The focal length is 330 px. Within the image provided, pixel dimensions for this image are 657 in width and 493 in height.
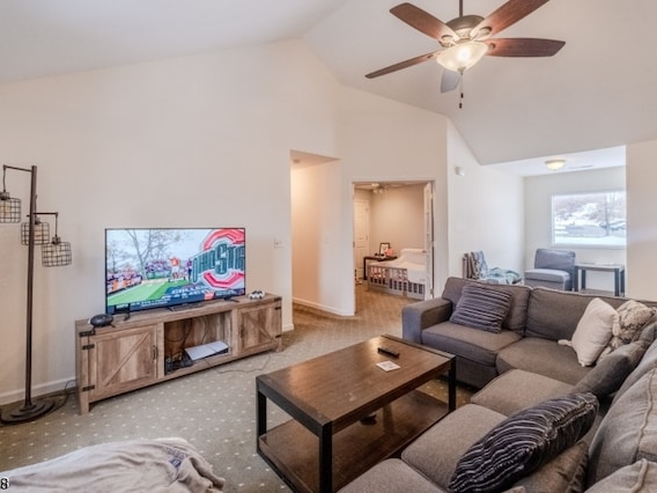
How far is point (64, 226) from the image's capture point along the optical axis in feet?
9.05

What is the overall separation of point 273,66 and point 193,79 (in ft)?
3.68

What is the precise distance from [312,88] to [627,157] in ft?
14.0

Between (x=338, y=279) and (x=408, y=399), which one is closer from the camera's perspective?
(x=408, y=399)

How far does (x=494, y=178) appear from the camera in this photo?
635 centimetres

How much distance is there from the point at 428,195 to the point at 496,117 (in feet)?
4.55

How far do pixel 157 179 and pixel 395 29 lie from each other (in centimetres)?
306

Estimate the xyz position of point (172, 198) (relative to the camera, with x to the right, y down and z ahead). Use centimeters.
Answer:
(-160, -49, 337)

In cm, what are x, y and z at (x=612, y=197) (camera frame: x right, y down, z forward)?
(534, -93, 651)

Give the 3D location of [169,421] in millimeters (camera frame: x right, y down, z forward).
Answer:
(-1136, 1248, 2334)

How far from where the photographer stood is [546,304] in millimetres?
2844

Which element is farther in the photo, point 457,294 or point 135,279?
point 457,294

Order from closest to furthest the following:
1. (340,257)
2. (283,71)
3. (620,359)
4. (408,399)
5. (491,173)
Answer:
(620,359) < (408,399) < (283,71) < (340,257) < (491,173)

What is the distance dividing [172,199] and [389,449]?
2.93 m

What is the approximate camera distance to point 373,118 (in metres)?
5.16

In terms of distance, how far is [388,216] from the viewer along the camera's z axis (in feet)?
29.0

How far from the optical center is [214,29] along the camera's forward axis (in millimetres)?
3073

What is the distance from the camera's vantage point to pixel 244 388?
284 centimetres

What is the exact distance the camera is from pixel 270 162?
13.8 feet

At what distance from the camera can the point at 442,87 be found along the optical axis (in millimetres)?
3215

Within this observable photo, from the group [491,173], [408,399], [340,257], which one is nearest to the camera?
[408,399]

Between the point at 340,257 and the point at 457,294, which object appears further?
the point at 340,257

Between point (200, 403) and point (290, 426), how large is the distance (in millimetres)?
902
